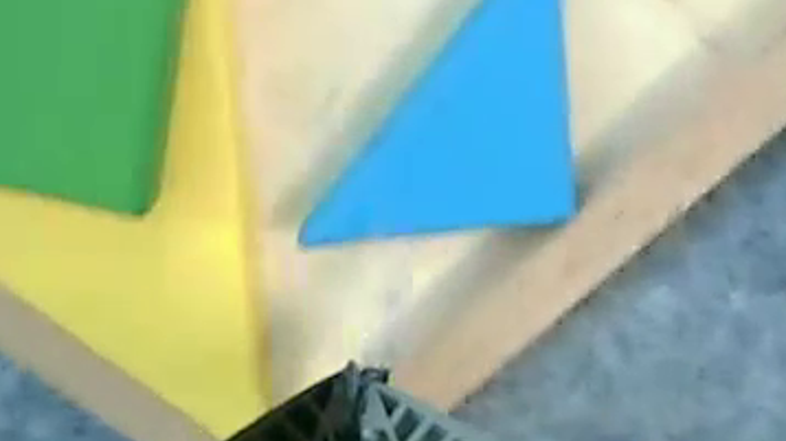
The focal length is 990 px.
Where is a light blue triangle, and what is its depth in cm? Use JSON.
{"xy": [468, 126], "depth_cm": 11.4}
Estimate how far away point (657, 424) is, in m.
0.142
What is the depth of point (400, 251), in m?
0.128
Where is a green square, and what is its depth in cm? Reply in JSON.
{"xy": [7, 3], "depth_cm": 9.9}
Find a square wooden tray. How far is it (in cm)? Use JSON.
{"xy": [699, 126], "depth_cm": 11.4}
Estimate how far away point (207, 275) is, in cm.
12.1
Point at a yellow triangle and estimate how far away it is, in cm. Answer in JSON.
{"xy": [150, 290], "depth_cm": 12.2}
